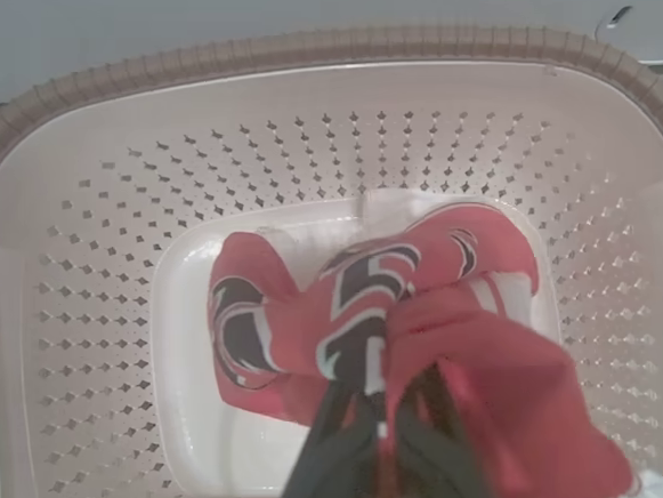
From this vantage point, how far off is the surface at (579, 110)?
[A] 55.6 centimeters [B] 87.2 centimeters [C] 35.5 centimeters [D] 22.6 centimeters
[D] 22.6 centimeters

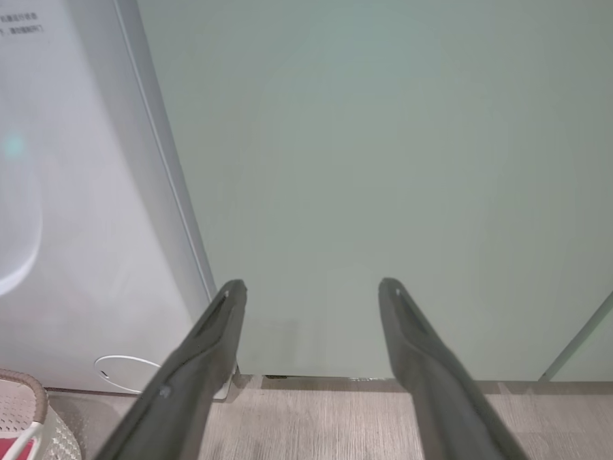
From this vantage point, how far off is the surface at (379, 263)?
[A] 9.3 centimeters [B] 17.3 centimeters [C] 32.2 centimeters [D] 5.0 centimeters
[C] 32.2 centimeters

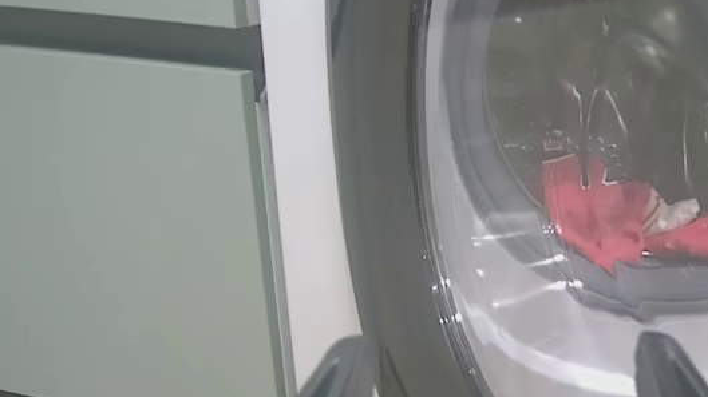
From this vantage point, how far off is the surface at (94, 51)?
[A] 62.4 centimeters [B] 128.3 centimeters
[A] 62.4 centimeters

